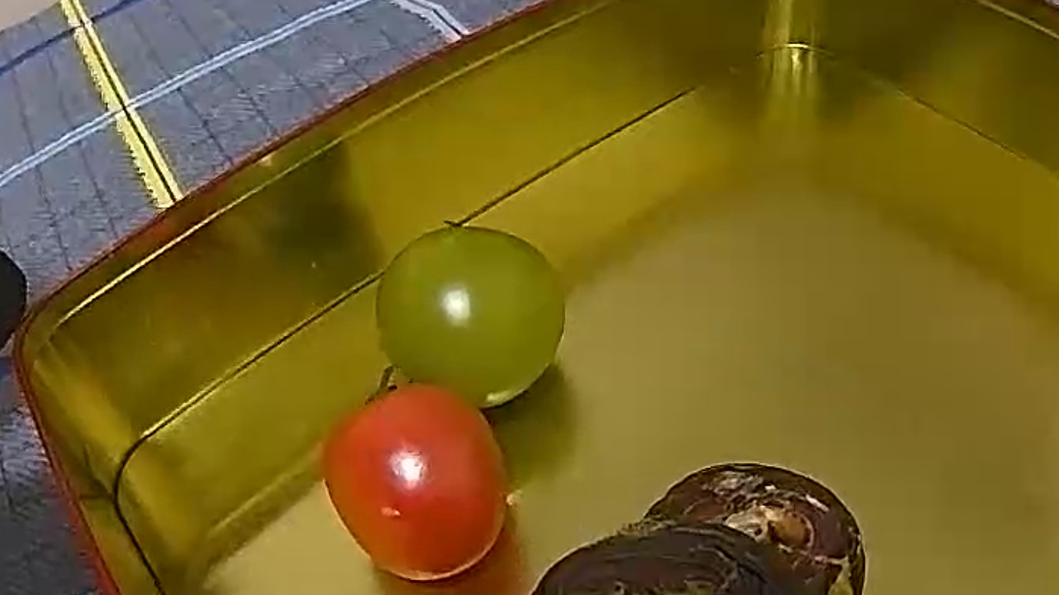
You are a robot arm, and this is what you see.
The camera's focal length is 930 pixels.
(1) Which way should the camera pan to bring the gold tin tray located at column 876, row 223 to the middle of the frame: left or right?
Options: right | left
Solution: right
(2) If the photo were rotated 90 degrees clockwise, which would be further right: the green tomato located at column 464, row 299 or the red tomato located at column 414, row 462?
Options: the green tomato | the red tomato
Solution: the green tomato
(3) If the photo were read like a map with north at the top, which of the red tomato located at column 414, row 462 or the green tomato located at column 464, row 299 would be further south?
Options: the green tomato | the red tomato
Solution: the red tomato
